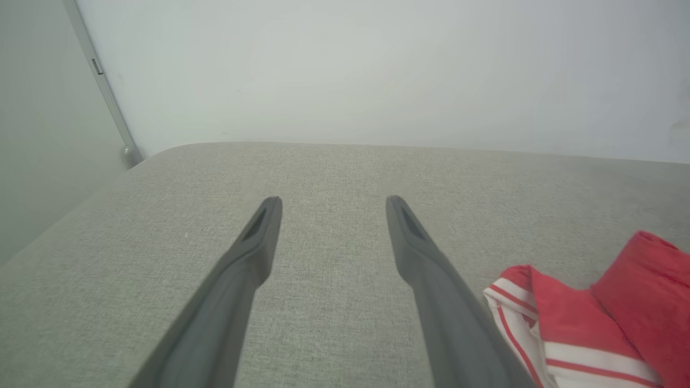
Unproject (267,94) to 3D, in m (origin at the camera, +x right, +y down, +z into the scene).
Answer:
(-0.189, -0.220, 0.630)

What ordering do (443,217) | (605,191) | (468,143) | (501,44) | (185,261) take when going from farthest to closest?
(468,143) → (501,44) → (605,191) → (443,217) → (185,261)

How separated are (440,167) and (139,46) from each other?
721 mm

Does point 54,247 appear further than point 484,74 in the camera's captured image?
No

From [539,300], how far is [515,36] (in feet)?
1.832

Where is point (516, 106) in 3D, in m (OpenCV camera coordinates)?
(0.389, -0.181, 0.592)

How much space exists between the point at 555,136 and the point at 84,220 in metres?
0.888

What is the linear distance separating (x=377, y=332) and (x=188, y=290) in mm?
155

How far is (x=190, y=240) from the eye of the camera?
0.258 m

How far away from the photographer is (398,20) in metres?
0.523

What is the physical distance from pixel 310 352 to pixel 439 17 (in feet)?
1.964

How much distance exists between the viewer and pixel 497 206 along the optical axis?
30.1 cm

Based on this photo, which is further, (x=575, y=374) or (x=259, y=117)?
(x=259, y=117)

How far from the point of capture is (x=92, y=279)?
22.1 cm

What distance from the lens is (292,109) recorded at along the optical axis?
647 millimetres

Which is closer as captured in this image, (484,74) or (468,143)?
(484,74)

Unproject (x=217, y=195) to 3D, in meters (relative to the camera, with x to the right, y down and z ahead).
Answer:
(-0.157, 0.013, 0.320)

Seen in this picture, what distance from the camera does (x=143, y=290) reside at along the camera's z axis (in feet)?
0.695

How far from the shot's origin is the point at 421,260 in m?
0.075

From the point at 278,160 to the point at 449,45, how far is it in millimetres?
426

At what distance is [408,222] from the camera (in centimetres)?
9.1

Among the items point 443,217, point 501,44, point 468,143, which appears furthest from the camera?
point 468,143

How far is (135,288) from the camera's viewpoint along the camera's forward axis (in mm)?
214
